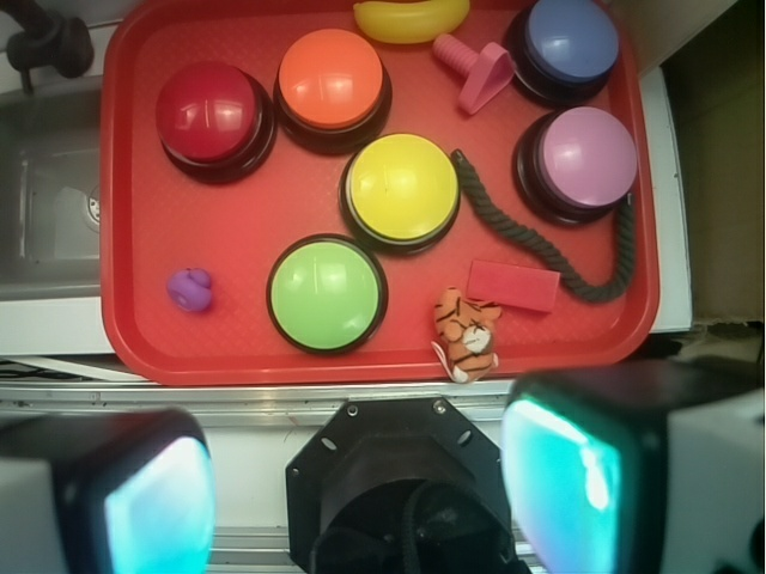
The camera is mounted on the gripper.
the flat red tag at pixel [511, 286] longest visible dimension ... 6.2 centimetres
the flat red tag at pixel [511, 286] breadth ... 3.0 centimetres
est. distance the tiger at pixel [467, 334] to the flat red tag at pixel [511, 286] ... 5.7 centimetres
